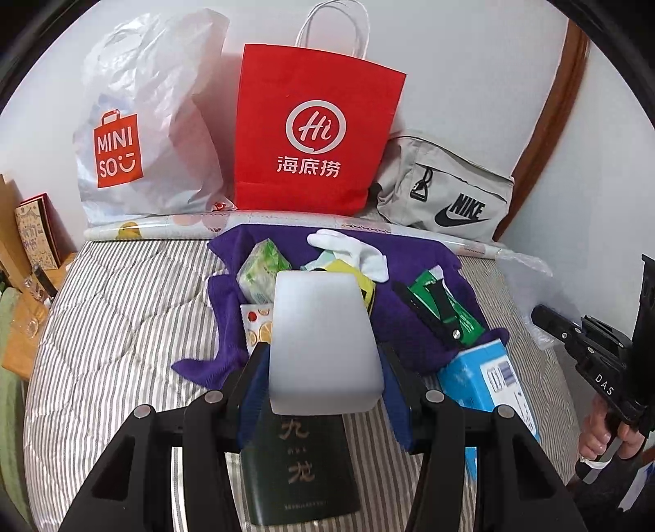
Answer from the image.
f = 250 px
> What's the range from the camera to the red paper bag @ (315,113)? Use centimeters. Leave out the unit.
28.8
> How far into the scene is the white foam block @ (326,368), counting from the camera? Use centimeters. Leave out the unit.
10.3
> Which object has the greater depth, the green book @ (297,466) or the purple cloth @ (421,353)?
purple cloth
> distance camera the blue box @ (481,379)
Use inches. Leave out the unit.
8.4
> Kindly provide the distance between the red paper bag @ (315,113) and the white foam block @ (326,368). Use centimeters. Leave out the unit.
32.7
